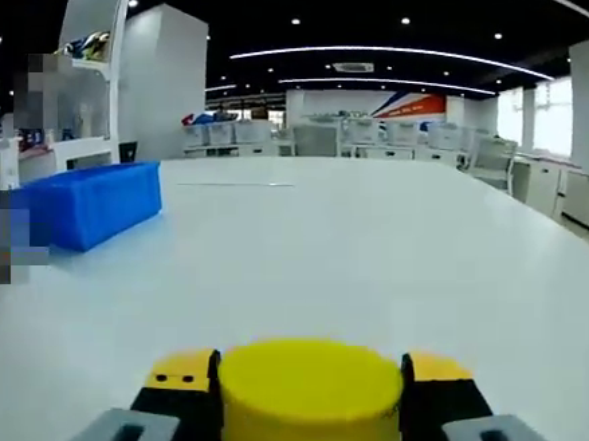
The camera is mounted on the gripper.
With the point at x=507, y=327 as zero, what's the depth of the point at x=538, y=199? No need to be exact.
Answer: about 1.8 m
What's the camera's distance to the point at x=501, y=115? No need to be exact.
Answer: about 4.8 m
Depth comparison between the point at x=109, y=317 and the point at x=200, y=86: which is farther?
Answer: the point at x=200, y=86
Let me know the depth of the point at x=345, y=103. No need to be exact.
Answer: about 5.3 m
Can you measure the point at x=109, y=317 to the point at x=451, y=382? No need to be exact.
Answer: about 0.2 m
What is the direct line distance between the point at x=538, y=199 and the point at x=345, y=103? No need to be exact.
Answer: about 4.2 m
